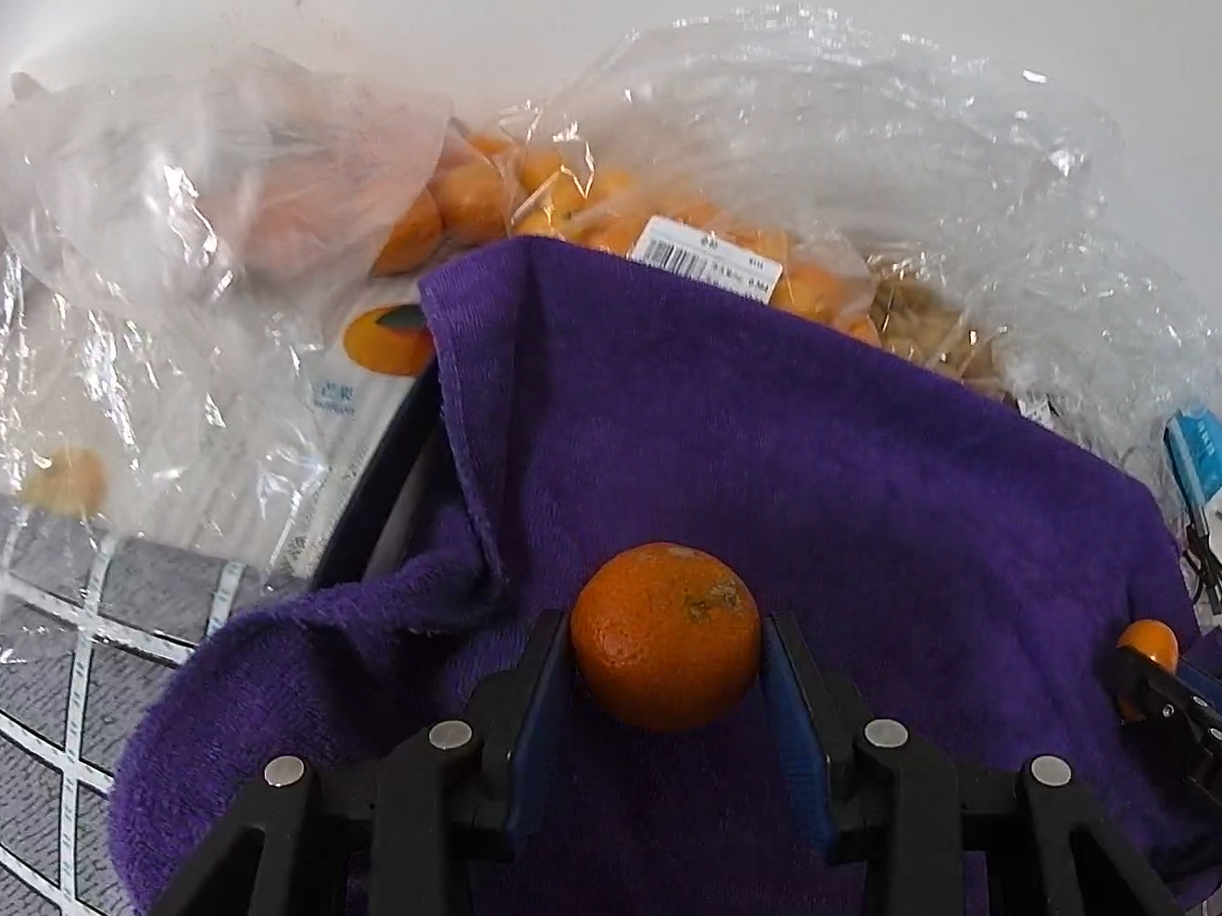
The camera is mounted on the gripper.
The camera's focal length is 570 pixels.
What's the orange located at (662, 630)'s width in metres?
0.037
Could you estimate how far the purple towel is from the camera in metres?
0.192
